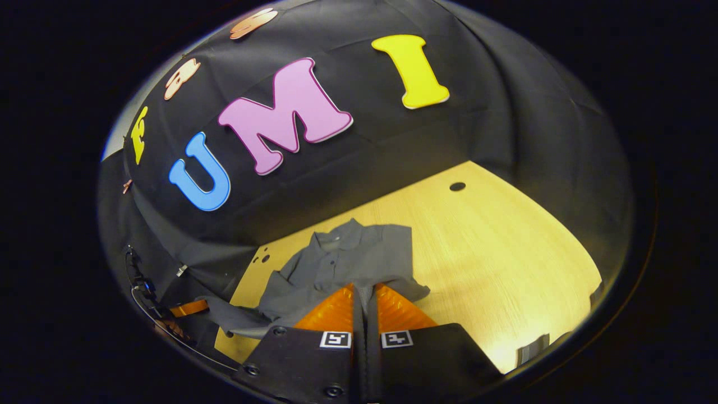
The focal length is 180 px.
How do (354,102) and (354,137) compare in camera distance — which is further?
(354,137)

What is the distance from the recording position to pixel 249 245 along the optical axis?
73.7 centimetres

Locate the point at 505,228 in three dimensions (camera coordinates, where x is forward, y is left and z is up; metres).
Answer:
(0.295, -0.317, -0.054)

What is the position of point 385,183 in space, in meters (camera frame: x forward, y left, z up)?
(0.632, -0.089, 0.095)

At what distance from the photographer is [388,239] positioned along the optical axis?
447 mm

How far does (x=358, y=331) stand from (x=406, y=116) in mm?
564

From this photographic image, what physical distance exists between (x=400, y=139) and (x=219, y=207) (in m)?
0.740

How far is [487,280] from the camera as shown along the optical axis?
234 mm

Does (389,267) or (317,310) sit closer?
(317,310)

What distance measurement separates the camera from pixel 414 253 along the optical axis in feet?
1.275

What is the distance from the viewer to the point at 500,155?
51.2 centimetres

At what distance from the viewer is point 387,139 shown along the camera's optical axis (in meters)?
0.515

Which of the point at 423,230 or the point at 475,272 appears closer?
the point at 475,272

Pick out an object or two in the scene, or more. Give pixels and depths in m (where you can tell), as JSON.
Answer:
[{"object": "grey bracket", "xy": [532, 349]}, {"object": "shirt", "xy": [343, 263], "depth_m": 0.469}]

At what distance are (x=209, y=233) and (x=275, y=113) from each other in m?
0.660

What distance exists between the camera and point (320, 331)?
0.067 meters

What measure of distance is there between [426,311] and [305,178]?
1.769ft

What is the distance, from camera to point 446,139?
0.529 metres
